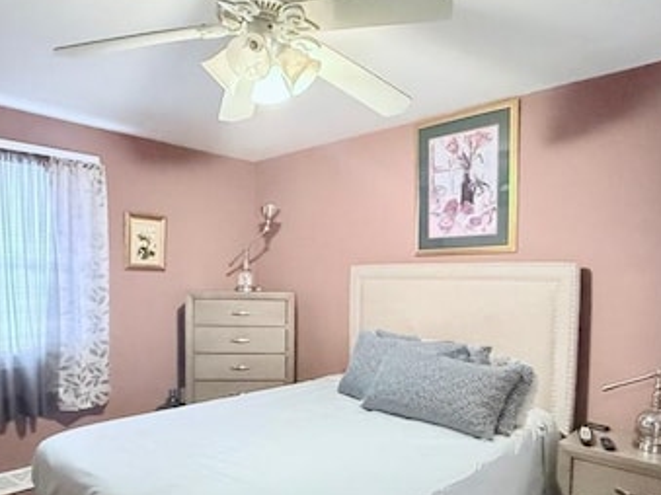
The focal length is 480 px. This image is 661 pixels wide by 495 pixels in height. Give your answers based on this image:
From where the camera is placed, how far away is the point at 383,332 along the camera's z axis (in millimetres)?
2751

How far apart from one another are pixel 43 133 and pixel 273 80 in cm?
195

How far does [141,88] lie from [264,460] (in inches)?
81.5

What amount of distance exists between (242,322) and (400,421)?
5.25 feet

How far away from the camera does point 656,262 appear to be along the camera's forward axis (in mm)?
2129

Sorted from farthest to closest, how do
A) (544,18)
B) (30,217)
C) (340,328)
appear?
(340,328) > (30,217) > (544,18)

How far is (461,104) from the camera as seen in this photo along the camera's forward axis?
2826mm

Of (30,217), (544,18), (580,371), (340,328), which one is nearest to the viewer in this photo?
(544,18)

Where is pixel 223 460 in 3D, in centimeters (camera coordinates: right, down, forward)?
(-36, 73, 151)

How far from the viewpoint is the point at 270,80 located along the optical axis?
1.86m

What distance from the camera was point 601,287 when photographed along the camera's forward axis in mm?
2274

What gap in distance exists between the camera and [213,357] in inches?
127

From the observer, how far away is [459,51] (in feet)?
7.28

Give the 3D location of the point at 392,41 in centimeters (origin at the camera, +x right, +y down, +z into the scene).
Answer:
(27, -84, 215)

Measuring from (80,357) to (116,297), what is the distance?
0.47 metres

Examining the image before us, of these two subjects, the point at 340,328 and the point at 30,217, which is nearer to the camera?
the point at 30,217

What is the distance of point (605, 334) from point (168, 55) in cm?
242

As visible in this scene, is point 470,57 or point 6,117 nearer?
point 470,57

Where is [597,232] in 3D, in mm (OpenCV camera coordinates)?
(1311, -48, 2319)

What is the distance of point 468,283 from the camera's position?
2617mm

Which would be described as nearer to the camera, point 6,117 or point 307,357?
point 6,117

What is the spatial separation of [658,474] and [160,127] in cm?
329

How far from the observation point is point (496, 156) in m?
2.72
